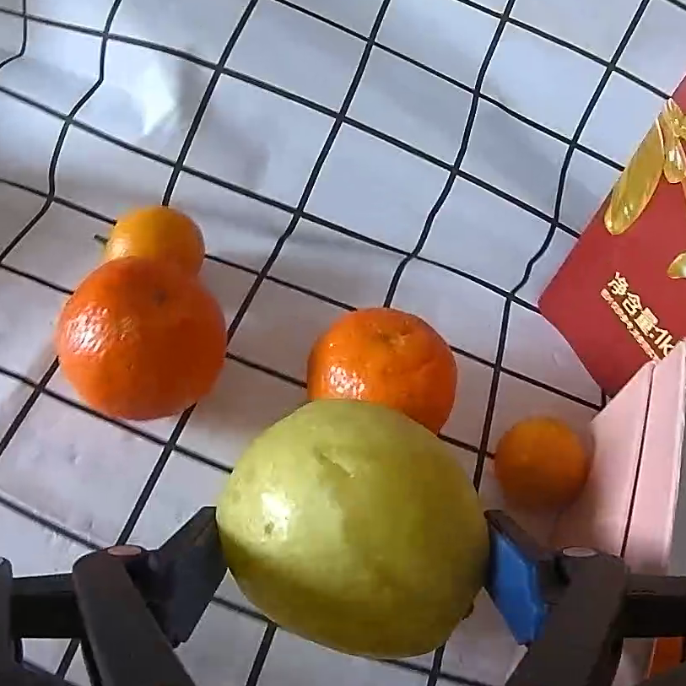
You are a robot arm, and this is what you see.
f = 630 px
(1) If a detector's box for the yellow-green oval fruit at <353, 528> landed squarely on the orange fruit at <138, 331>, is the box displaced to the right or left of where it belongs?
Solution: left
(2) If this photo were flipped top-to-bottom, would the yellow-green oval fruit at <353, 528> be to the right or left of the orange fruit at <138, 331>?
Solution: right
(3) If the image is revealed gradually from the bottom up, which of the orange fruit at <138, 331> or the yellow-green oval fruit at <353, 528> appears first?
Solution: the yellow-green oval fruit
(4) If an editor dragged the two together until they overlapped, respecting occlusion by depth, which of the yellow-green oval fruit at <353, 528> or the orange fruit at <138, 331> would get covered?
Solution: the orange fruit
